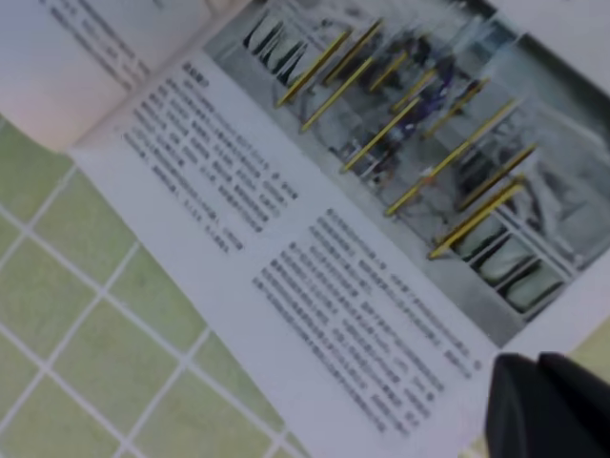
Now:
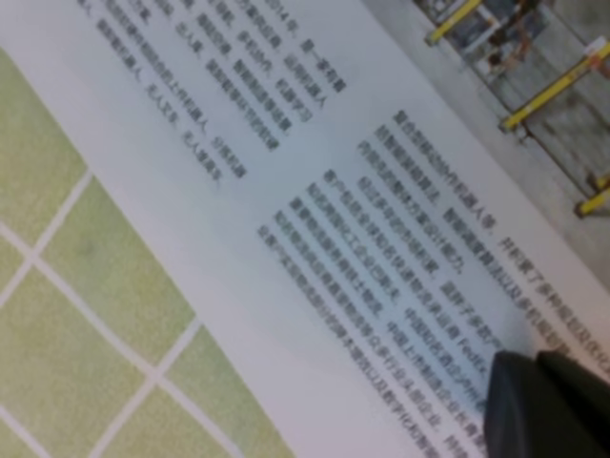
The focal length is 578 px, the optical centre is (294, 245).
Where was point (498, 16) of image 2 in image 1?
[376, 158]
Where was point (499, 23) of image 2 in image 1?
[377, 161]
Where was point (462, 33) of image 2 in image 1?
[358, 168]
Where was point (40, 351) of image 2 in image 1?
[108, 351]
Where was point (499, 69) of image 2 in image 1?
[379, 185]
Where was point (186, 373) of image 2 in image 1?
[202, 359]
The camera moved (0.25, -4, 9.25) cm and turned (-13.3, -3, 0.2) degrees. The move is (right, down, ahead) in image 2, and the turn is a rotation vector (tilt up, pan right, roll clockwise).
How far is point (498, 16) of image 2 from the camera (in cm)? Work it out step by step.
Same point in image 1: (376, 158)
Lens distortion: small
Without the rotation = (376, 158) rotated by (13.3, 3, -0.2) degrees = (413, 11)
Shift in x = 413 - 498 = -85 px
Pixels from centre = 413 - 294 = 119 px
Depth = (focal length · move right - pixels from centre · move ahead) / shift = (578 · 0.25 - 119 · 9.25) / (-85) = (144.5 - 1100.75) / (-85) = -956.25 / (-85) = 11.2 cm
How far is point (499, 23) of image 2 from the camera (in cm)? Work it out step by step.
Same point in image 1: (377, 161)
Lens distortion: small
Without the rotation = (377, 161) rotated by (13.3, 3, -0.2) degrees = (414, 15)
Shift in x = 414 - 499 = -85 px
Pixels from centre = 414 - 294 = 120 px
Depth = (focal length · move right - pixels from centre · move ahead) / shift = (578 · 0.25 - 120 · 9.25) / (-85) = (144.5 - 1110) / (-85) = -965.5 / (-85) = 11.4 cm
